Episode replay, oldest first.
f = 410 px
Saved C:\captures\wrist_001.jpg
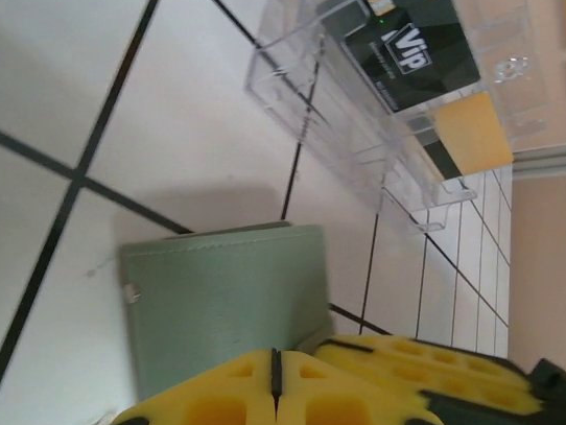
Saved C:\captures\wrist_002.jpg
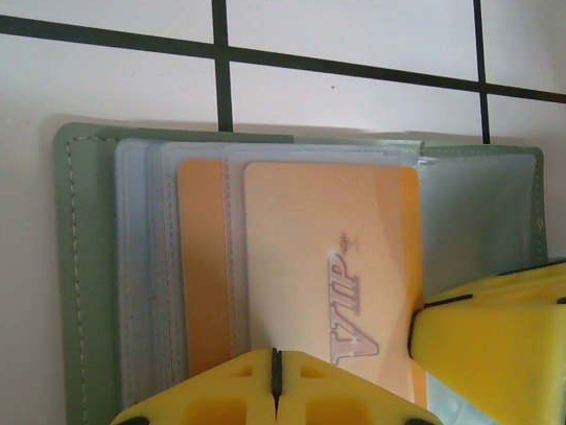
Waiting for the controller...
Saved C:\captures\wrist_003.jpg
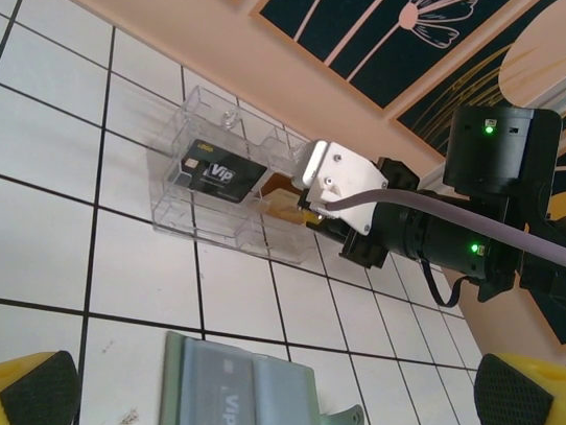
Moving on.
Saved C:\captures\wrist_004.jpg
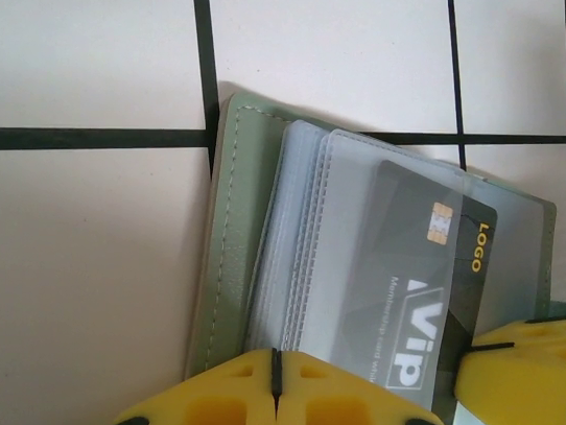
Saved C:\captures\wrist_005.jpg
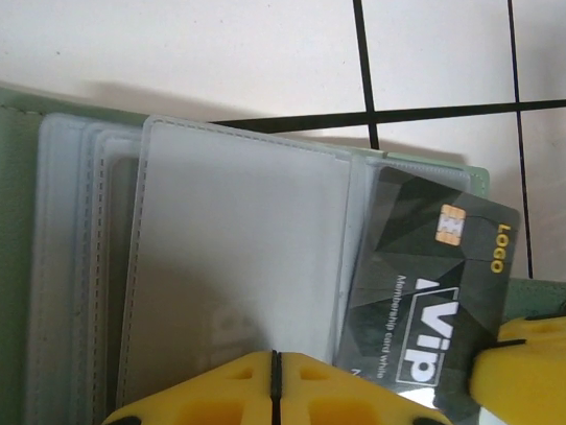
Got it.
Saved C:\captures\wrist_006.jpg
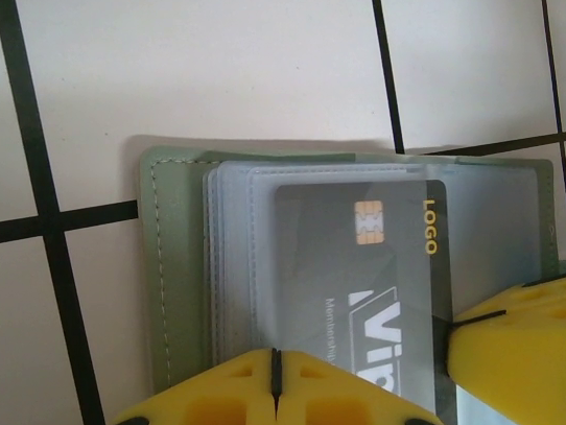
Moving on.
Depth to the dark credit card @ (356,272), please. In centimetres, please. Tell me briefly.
10.5 cm, roughly.
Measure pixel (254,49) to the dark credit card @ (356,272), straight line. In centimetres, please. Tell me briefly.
~6.2 cm
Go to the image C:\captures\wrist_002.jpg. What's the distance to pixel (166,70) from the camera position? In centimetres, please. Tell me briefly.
It's 10.0 cm away.
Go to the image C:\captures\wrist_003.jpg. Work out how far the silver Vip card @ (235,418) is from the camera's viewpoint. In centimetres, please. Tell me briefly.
I'd say 31.0 cm.
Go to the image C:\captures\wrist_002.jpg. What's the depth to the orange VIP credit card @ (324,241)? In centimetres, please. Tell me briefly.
Around 10.5 cm.
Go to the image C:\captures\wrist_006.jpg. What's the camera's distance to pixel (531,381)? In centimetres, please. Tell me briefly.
That's 10.0 cm.
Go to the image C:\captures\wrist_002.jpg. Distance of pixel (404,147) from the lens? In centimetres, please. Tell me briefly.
Estimated at 12.8 cm.
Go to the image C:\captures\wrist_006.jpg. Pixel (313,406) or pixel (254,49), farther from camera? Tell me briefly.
That would be pixel (254,49).
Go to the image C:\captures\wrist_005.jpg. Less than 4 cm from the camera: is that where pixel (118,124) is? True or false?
False.
